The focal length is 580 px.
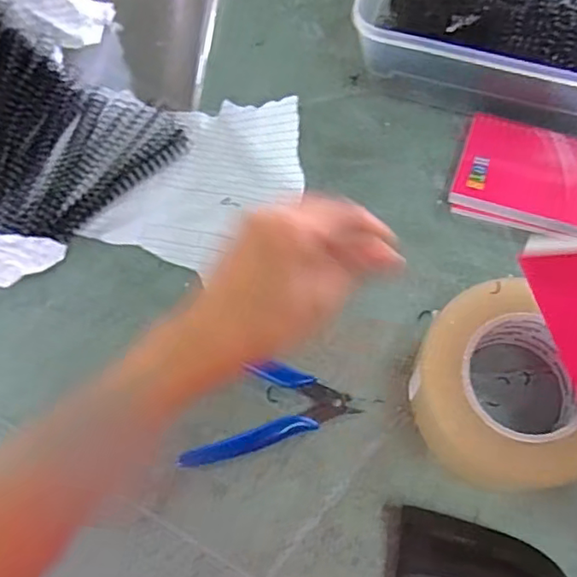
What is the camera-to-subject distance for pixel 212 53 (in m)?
0.535

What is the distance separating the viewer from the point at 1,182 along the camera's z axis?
17.63 inches

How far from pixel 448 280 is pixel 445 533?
18.1 cm

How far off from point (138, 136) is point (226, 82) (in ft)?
0.307

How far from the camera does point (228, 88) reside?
20.39 inches

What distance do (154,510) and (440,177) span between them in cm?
32.3

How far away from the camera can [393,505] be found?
0.356 meters

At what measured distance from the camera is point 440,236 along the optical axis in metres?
0.439

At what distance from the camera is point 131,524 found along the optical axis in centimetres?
36.3

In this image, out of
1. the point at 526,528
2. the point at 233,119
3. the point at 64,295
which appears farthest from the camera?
the point at 233,119

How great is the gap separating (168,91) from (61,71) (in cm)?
8.4

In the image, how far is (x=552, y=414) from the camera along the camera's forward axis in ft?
1.218

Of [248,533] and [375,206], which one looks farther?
[375,206]

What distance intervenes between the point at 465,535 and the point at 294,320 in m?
0.171

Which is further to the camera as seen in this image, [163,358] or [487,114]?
[487,114]

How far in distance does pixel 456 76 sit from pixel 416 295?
18.2cm

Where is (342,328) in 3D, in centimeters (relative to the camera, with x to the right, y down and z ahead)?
(3.9, 2.9, 41.1)

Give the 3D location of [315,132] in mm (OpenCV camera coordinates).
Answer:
(24, -129, 493)

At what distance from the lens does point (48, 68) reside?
49.7 cm

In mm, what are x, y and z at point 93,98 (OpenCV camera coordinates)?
(-158, -155, 506)

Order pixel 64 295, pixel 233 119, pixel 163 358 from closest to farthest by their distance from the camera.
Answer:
1. pixel 163 358
2. pixel 64 295
3. pixel 233 119

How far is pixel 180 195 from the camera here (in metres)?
0.467

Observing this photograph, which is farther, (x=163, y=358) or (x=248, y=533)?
(x=248, y=533)
